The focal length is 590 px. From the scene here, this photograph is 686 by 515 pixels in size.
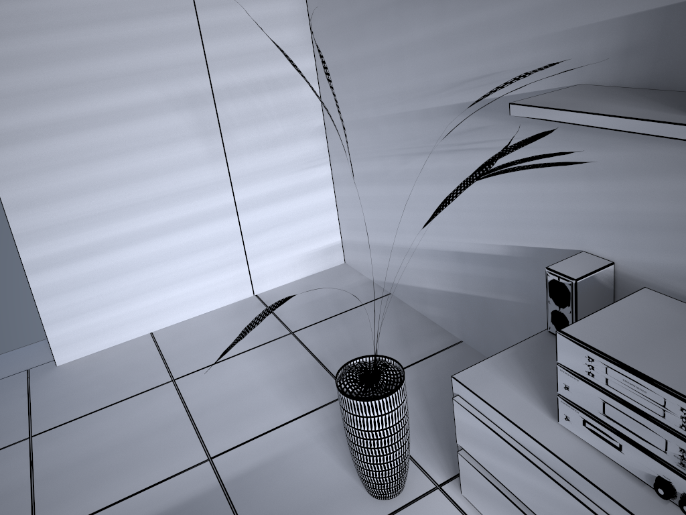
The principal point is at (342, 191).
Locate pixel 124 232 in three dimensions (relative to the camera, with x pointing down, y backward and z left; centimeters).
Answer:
(21, -299, 111)

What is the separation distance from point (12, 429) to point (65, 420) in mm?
228

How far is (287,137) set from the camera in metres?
3.30

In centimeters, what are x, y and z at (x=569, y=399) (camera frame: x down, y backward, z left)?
(51, -145, -56)

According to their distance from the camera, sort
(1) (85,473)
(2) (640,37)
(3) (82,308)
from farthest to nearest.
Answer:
1. (3) (82,308)
2. (1) (85,473)
3. (2) (640,37)

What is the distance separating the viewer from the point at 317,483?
202 centimetres

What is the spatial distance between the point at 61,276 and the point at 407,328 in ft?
5.61

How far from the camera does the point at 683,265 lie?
1.61 metres

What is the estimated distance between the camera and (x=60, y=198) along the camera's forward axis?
9.23 ft

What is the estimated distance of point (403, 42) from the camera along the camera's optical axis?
8.16ft

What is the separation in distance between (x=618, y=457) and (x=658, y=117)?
2.54 feet

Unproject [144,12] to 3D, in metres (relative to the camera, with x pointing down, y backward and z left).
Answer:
(-0.85, -2.81, 0.95)

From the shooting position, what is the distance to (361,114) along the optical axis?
9.77 feet

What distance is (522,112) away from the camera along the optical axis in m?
1.59

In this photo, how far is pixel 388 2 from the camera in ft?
8.24

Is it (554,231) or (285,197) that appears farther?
(285,197)

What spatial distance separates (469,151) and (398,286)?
1069 mm

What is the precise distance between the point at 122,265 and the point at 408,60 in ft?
5.79

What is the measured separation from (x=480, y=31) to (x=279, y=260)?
189cm

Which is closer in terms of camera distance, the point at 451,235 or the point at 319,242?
the point at 451,235

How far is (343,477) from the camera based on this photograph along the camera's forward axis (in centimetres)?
203

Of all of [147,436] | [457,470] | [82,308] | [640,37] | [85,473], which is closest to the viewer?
[640,37]

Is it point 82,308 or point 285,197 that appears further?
point 285,197
